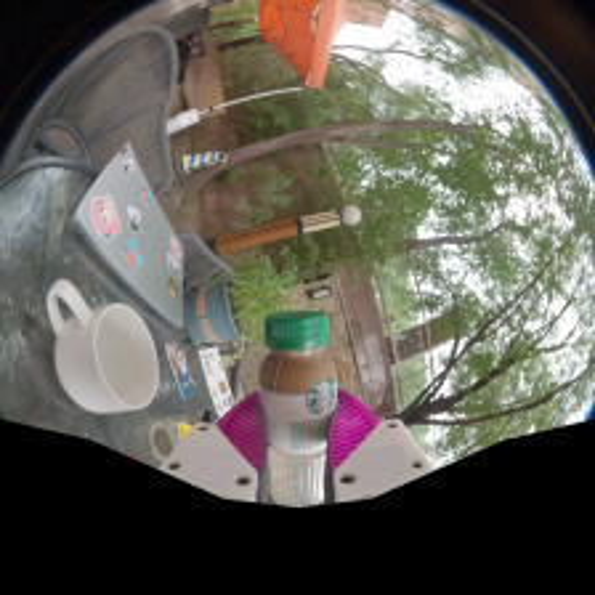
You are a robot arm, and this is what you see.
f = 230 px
Estimate how far from the lens point 450,436 is. Report lengths in meters.
Answer:
I'd estimate 3.12 m.
Tell me the distance from the viewpoint to the sticker-covered laptop at 128,224. Report lengths in meters.
Answer:
Somewhere near 0.30 m.
Of point 179,123 and point 150,436, which lies nearer to the camera?
Answer:
Going with point 150,436.
Any idea how far the sticker-covered laptop at 128,224 is from point 341,142, in meters?
Answer:
3.48 m or so.
